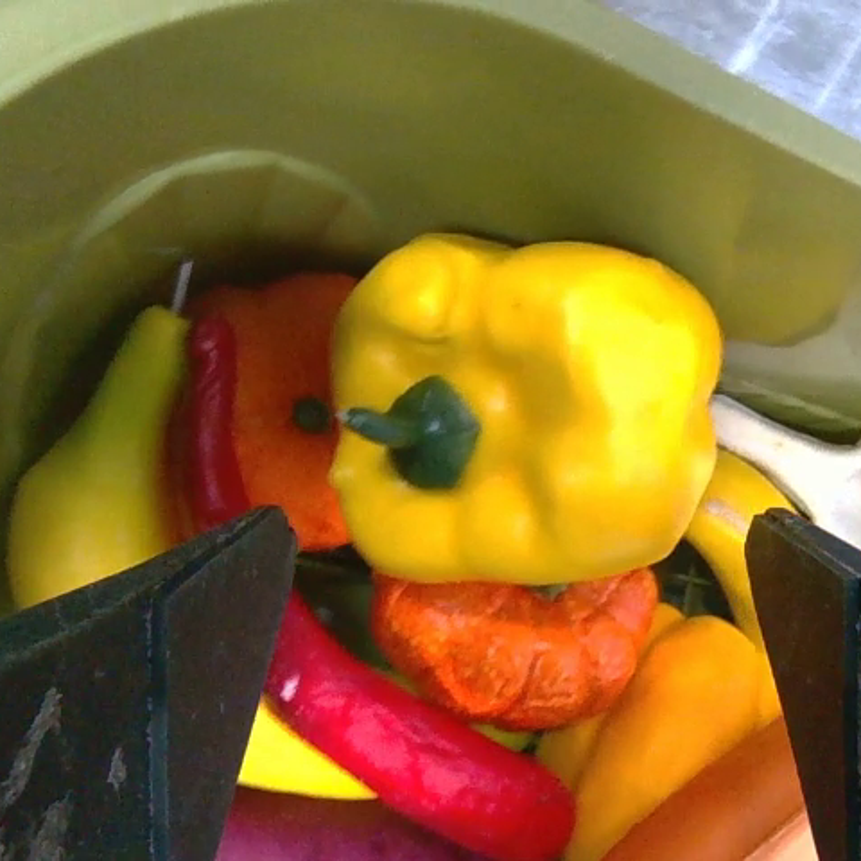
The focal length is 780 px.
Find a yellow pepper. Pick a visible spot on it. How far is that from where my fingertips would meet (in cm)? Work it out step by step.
Where the fingertips would meet: at (516, 525), depth: about 14.9 cm
Yellow pepper: at (530, 357), depth: about 13.2 cm
Ahead = object depth - fingertip depth = 13.2 - 14.9 = -1.7 cm
Right of the fingertips: about 0.3 cm
Down from the fingertips: about -3.0 cm
Total distance = sqrt(ahead^2 + right^2 + down^2) = sqrt((-1.7)^2 + 0.3^2 + (-3.0)^2) = 3.5 cm
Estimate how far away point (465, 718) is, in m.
0.192
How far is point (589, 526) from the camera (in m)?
0.136
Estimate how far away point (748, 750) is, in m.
0.196
